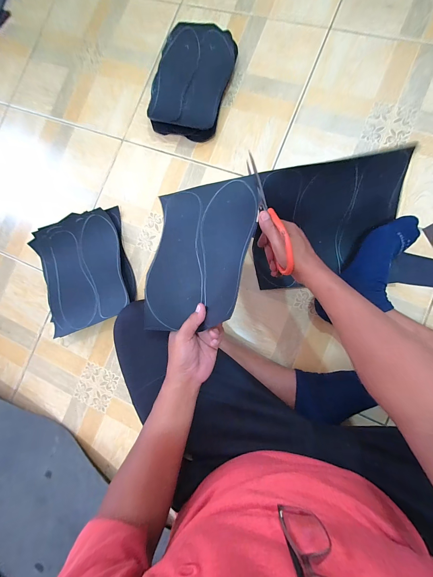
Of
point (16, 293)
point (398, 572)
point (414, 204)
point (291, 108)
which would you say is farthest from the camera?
point (16, 293)

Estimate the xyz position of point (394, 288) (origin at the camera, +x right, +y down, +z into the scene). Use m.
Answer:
(0.367, 0.000, 0.480)

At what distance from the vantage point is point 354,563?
7.28 inches

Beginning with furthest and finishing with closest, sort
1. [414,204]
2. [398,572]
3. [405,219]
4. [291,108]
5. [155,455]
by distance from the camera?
[291,108]
[414,204]
[405,219]
[155,455]
[398,572]

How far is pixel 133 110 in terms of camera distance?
0.612 meters

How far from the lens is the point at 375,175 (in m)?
0.412

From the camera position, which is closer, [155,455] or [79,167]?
[155,455]

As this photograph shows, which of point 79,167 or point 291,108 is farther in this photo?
point 79,167

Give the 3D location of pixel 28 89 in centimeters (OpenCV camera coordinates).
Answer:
(-53.5, -56.7, 66.5)

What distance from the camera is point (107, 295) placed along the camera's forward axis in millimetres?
544

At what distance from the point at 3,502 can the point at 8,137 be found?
3.107 feet

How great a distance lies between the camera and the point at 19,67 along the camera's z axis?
680 millimetres

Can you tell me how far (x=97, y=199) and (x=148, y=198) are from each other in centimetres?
14.5

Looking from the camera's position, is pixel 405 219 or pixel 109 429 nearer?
pixel 405 219

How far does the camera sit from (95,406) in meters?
0.559

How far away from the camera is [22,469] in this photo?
560 mm

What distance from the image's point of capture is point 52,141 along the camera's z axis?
0.639 metres

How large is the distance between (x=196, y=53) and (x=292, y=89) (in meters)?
0.249

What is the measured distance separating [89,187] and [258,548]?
0.753m

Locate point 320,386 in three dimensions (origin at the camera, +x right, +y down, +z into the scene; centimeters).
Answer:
(19.9, 18.7, 44.7)

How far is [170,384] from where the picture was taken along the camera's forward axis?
33.5cm

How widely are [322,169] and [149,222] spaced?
39.2cm

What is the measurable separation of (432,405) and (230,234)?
324 mm
